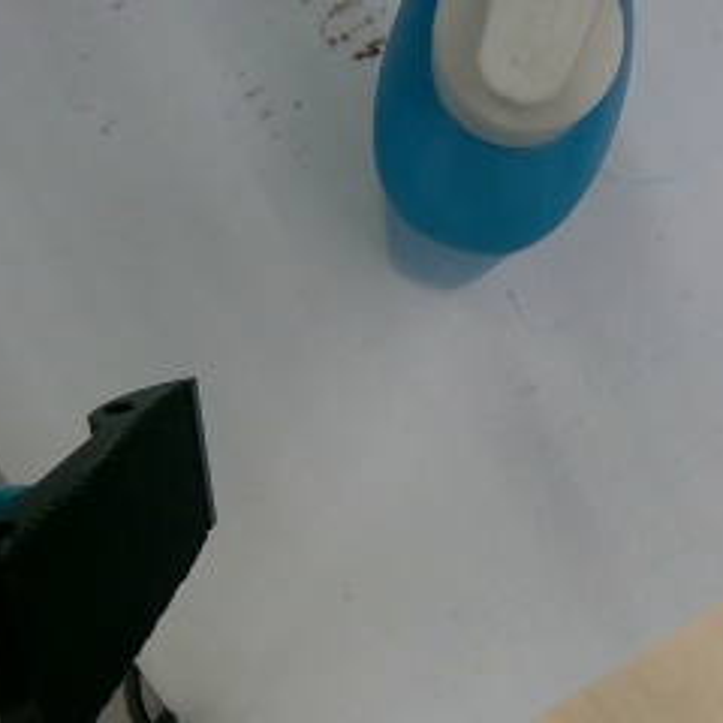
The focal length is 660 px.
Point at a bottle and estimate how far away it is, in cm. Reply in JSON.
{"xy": [501, 88], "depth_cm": 10.1}
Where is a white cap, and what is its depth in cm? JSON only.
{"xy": [528, 52], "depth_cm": 9.9}
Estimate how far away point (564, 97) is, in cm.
10.5
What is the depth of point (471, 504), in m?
0.31
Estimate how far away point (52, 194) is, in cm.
28.3
